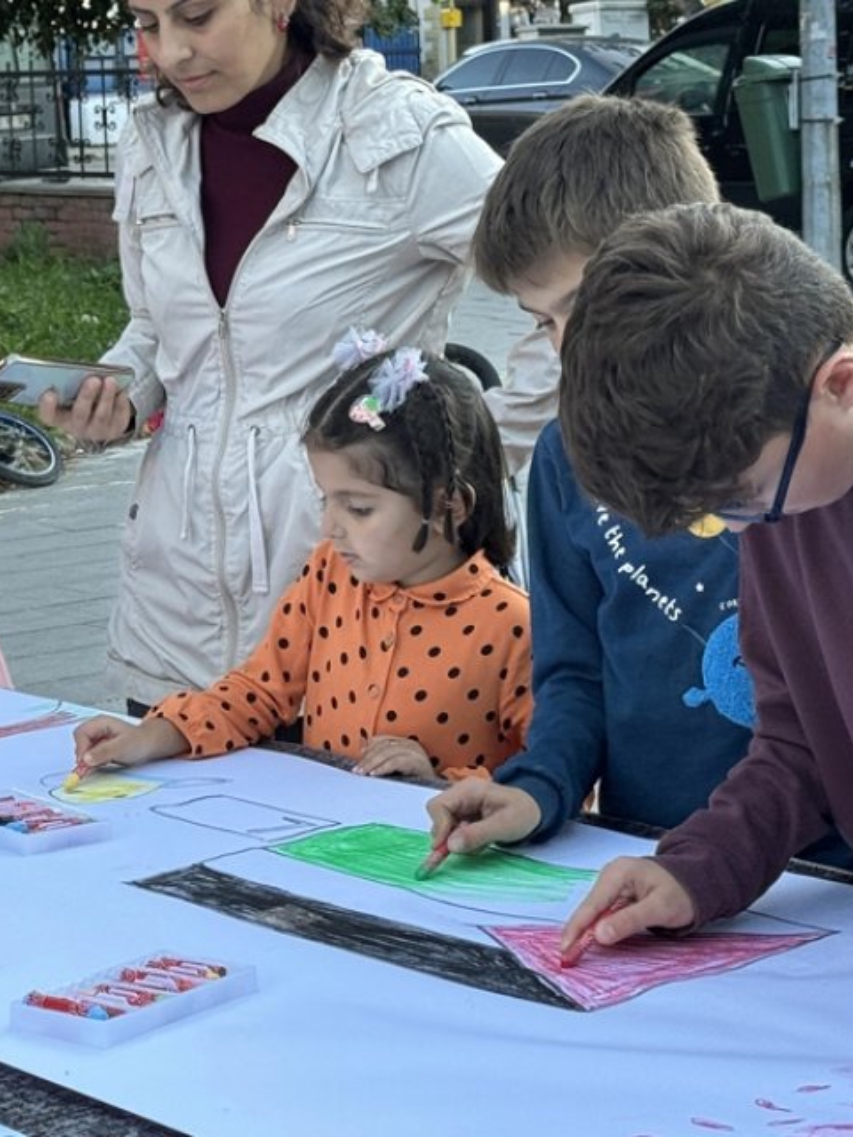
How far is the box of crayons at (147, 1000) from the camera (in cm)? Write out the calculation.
Opposite edges: (21, 1032), (243, 966)
Real size ≈ 16.6 cm
Apparent size = √((243 − 21)² + (1032 − 966)²) = 232 px
Focal length ≈ 2340 px
Depth = focal length × real size ÷ apparent size = 2340 × 16.6 ÷ 232 = 167.4 cm
